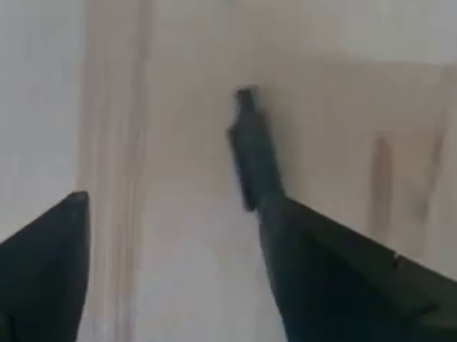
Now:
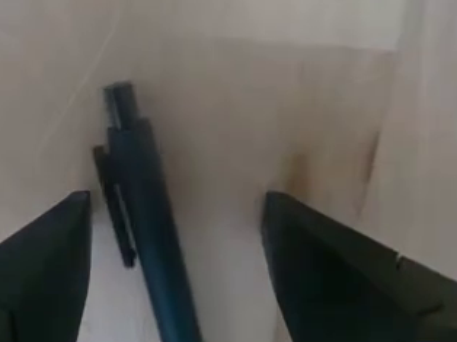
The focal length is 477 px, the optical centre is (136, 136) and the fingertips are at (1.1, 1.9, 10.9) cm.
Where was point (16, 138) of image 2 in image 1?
[183, 124]
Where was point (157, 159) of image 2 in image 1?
[274, 136]
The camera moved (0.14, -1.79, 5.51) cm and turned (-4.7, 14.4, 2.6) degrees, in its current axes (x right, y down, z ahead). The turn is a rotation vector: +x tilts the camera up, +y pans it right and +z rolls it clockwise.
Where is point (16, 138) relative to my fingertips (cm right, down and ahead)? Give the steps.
Match in image 1: (183, 124)
Lens distortion: small
Without the rotation = (183, 124) rotated by (4.7, -14.4, -2.6) degrees = (61, 85)
Shift in y = 85 − 138 = -53 px
Pixels from centre = 85 − 136 = -51 px
Depth = (focal length × move down − pixels from centre × move ahead) / shift = (477 × (-1.79) − (-51) × 5.51) / (-53) = (-853.83 − (-281.01)) / (-53) = -572.82 / (-53) = 10.8 cm
Right of the camera = (x − centre x) × depth / focal length = (16 − 136) × 10.8 / 477 = -2.7 cm
Down from the camera = (y − centre y) × depth / focal length = (138 − 136) × 10.8 / 477 = 0.0 cm
From the fingertips = (right, down, depth) − fingertips = (-2.7, 0.0, 10.8) − (1.1, 1.9, 10.9) = (-3.8, -1.9, -0.1) cm
Would closing now pinch that exact spot? maybe
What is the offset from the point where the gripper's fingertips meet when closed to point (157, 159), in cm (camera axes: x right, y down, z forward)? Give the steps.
Match in image 1: (274, 136)
Lens distortion: small
Without the rotation = (274, 136) rotated by (4.7, -14.4, -2.6) degrees = (150, 94)
Shift in y = 94 − 159 = -65 px
Pixels from centre = 94 − 136 = -42 px
Depth = (focal length × move down − pixels from centre × move ahead) / shift = (477 × (-1.79) − (-42) × 5.51) / (-65) = (-853.83 − (-231.42)) / (-65) = -622.41 / (-65) = 9.6 cm
Right of the camera = (x − centre x) × depth / focal length = (157 − 136) × 9.6 / 477 = 0.4 cm
Down from the camera = (y − centre y) × depth / focal length = (159 − 136) × 9.6 / 477 = 0.5 cm
From the fingertips = (right, down, depth) − fingertips = (0.4, 0.5, 9.6) − (1.1, 1.9, 10.9) = (-0.7, -1.4, -1.3) cm
Would closing now pinch that exact spot? maybe
